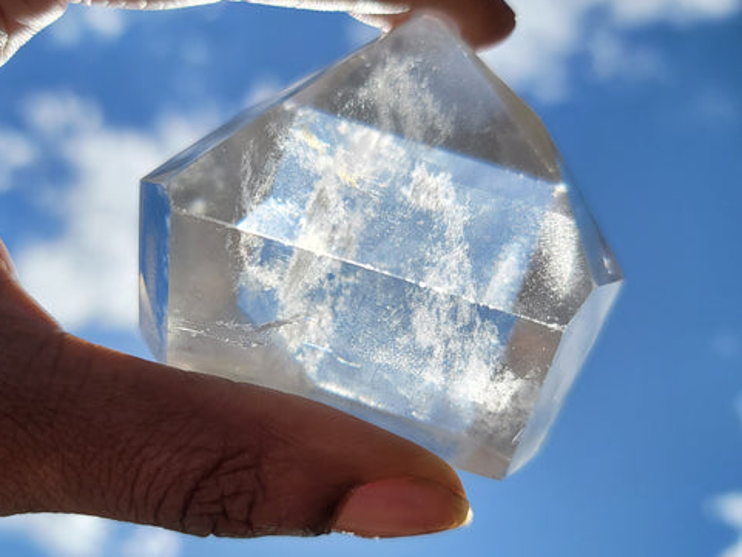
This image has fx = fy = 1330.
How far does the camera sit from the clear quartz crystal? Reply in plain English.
The estimated depth of the clear quartz crystal from the camera is 18.2 centimeters.

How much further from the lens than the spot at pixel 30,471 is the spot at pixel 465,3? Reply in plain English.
The range offset of the spot at pixel 465,3 beyond the spot at pixel 30,471 is 4.9 centimeters.

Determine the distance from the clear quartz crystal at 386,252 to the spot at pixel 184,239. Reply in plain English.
distance from the clear quartz crystal at 386,252 to the spot at pixel 184,239 is roughly 2.8 centimeters

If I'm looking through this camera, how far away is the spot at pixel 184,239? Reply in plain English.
The distance from the camera to the spot at pixel 184,239 is 18.5 centimeters.

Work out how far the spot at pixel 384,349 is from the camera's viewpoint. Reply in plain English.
The scene depth at the spot at pixel 384,349 is 18.6 centimeters.

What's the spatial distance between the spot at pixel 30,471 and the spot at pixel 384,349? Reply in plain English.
The real-world distance between the spot at pixel 30,471 and the spot at pixel 384,349 is approximately 5.2 centimeters.

